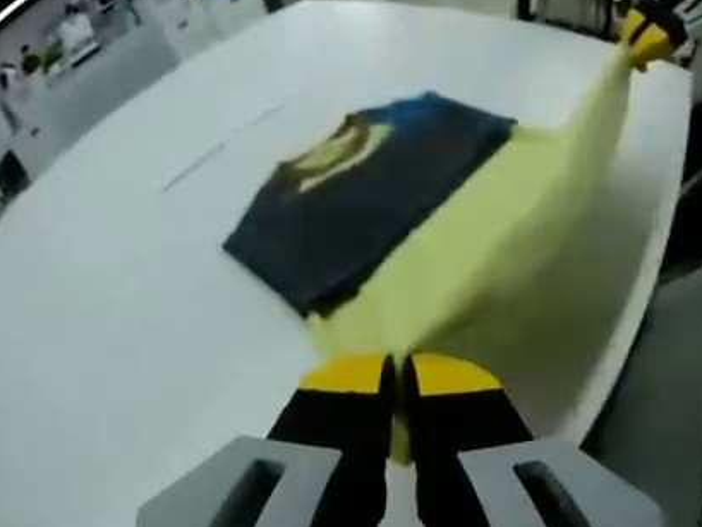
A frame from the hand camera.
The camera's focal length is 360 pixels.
Between the point at [639, 9] and the garment at [364, 199], the one more in the foreground is the point at [639, 9].
The point at [122, 186] and the point at [318, 378] sit about 61 centimeters from each other.
Given the point at [230, 7] and the point at [296, 127], the farther one from the lens is the point at [230, 7].
The z-distance from the camera to the point at [536, 52] is 48 centimeters.
The range from the camera to the point at [122, 186] is 54 centimeters.
The range from the camera to the point at [318, 378] is 10 centimeters.
The distance between the camera and the point at [261, 227] comes out to 38 centimeters.
